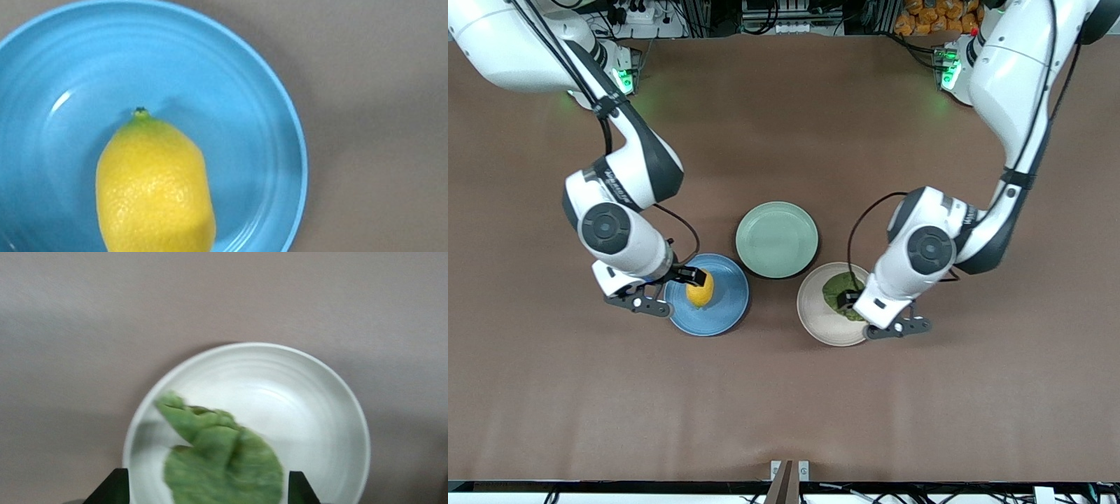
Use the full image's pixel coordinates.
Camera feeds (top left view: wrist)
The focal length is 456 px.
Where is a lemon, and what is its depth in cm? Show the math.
Location: (155, 199)
Edge pixels: (96, 206), (208, 185)
Size in pixels = √((208 - 96)² + (206 - 185)²) = 114 px
Physical size ≈ 5.5 cm
Depth = focal length × physical size / size in pixels = 456 × 5.5 / 114 = 22.0 cm
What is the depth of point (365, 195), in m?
0.279
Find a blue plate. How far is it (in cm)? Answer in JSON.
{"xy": [24, 144], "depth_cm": 25.3}
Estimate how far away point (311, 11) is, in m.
0.256
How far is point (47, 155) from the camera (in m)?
0.257
